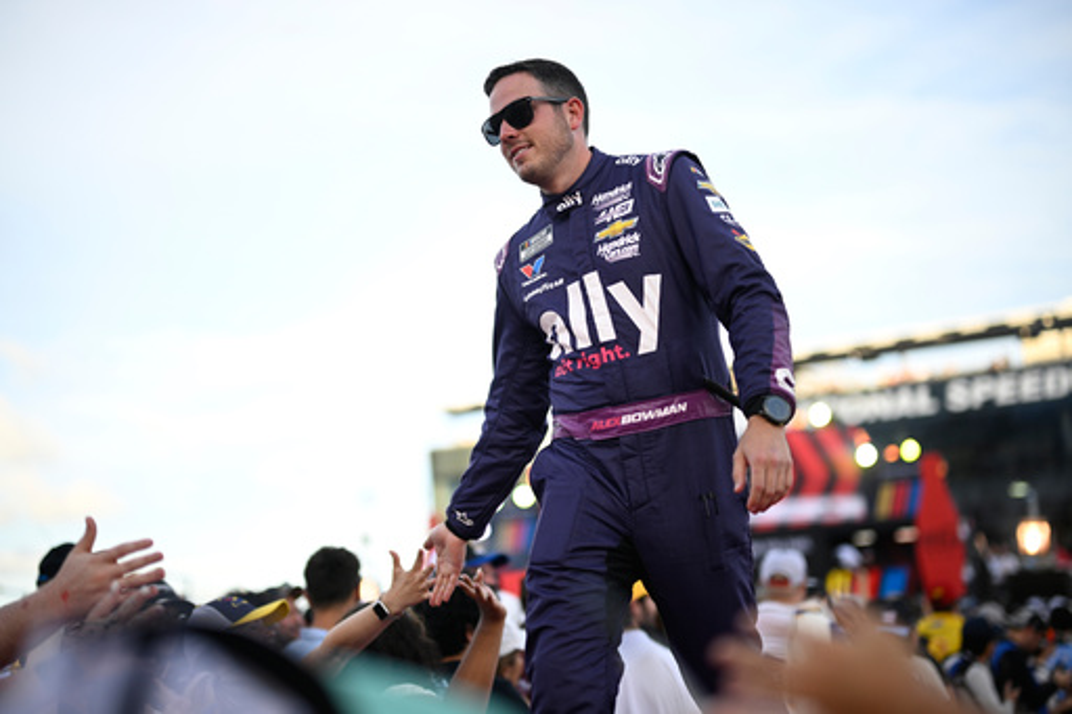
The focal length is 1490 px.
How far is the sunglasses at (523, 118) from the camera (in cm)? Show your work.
Endpoints: (488, 144), (563, 97)
Physical size ≈ 16.9 cm
Apparent size = sqrt((563 - 488)^2 + (144 - 97)^2) = 89 px
Depth = focal length * physical size / apparent size = 1490 * 16.9 / 89 = 282.9 cm
